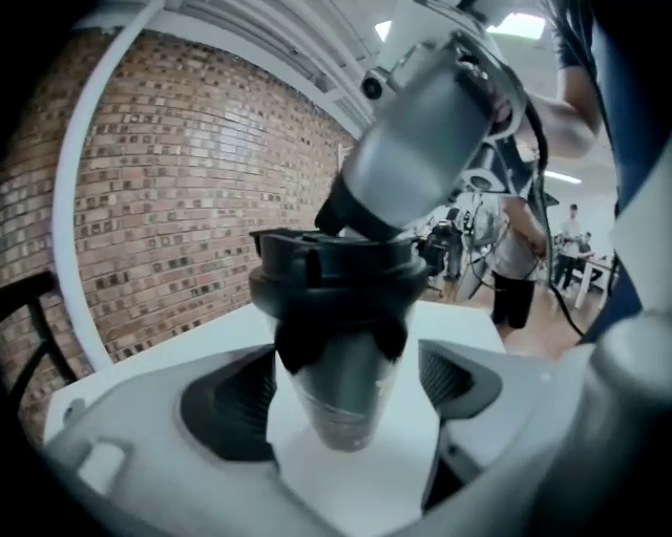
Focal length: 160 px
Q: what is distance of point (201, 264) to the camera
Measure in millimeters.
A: About 687 mm
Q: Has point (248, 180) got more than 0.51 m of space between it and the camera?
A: Yes
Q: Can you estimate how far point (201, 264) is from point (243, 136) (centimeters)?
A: About 83.1 cm
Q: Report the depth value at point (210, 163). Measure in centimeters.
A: About 63.1 cm
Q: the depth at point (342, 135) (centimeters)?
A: About 162.6 cm
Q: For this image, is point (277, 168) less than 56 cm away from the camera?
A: No
